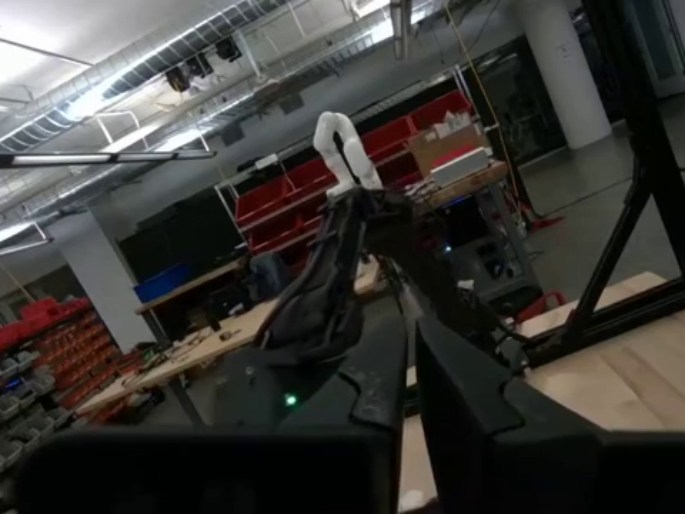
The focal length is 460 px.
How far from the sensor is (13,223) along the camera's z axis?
5.063 meters

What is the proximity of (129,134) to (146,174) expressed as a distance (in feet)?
1.678

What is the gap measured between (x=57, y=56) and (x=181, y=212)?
1.810 metres

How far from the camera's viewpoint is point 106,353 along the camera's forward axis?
485.5 cm

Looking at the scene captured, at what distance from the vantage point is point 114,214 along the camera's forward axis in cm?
529.6

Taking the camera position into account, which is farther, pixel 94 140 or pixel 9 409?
pixel 94 140

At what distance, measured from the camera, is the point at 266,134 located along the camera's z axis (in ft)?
16.896

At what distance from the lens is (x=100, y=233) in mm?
5228

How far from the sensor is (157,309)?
497.6 cm

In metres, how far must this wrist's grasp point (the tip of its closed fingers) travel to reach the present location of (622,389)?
0.655

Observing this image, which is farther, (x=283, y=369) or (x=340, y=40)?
(x=340, y=40)

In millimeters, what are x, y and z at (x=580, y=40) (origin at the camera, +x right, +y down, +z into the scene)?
(2562, -2329, 4782)

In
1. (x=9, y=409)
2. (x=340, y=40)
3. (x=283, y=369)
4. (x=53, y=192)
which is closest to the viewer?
(x=283, y=369)

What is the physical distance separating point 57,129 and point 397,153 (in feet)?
9.877

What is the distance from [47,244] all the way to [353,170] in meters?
4.311

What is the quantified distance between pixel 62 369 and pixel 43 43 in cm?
269.4

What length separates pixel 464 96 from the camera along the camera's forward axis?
11.319 feet

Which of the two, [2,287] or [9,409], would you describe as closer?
[9,409]

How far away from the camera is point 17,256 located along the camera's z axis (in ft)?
17.201

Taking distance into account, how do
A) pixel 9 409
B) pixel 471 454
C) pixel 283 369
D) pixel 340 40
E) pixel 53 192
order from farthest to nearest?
pixel 53 192
pixel 340 40
pixel 9 409
pixel 283 369
pixel 471 454

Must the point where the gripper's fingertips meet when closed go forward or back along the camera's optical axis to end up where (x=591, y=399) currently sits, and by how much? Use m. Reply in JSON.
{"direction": "forward", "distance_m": 0.522}

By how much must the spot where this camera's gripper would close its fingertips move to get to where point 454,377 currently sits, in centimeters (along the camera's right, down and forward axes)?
(0.0, -0.1, -3.5)

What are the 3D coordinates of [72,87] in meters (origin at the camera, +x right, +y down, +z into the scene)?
(-2.191, -1.376, 3.914)

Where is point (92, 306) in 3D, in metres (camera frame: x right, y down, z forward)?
(-2.649, 0.526, 5.087)

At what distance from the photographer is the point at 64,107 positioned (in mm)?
3993

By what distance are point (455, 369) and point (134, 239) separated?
554.1 centimetres

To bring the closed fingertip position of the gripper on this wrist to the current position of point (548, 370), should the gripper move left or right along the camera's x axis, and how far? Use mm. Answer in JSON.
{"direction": "right", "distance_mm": 328}
